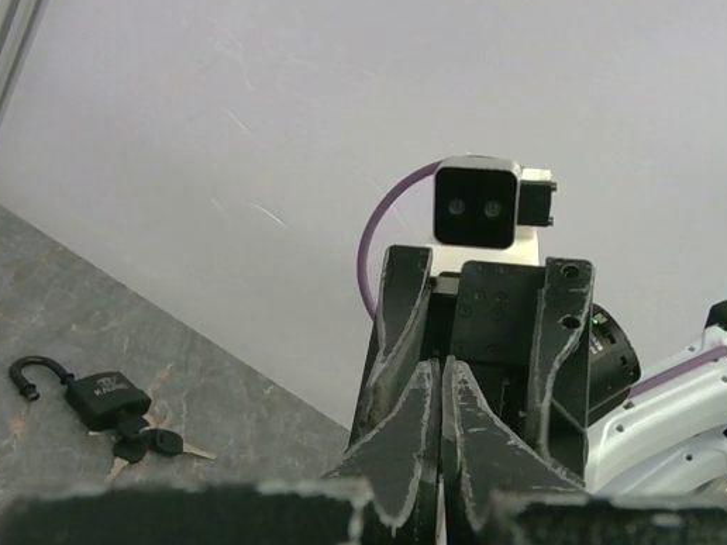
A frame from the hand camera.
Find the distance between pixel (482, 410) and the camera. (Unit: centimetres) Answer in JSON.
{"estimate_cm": 10.7}
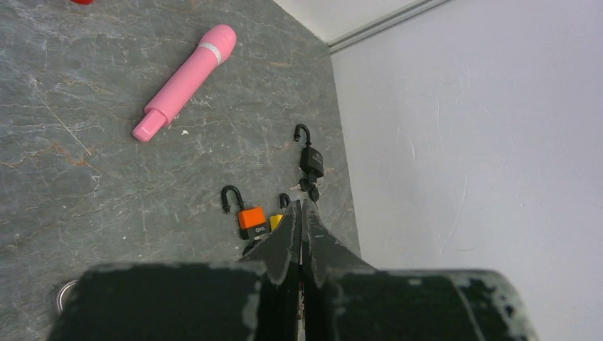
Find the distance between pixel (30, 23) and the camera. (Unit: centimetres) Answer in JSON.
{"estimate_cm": 29.1}
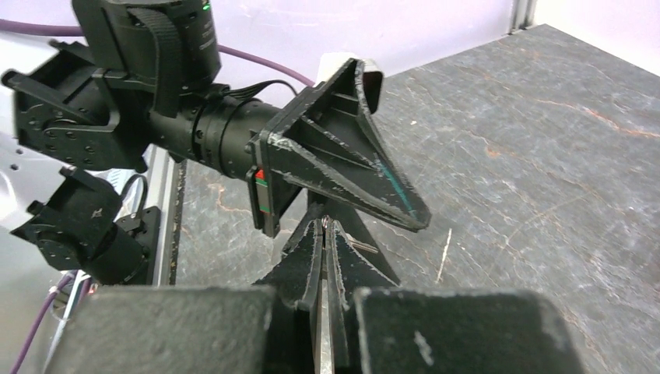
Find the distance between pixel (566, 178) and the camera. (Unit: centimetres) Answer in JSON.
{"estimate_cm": 38.6}
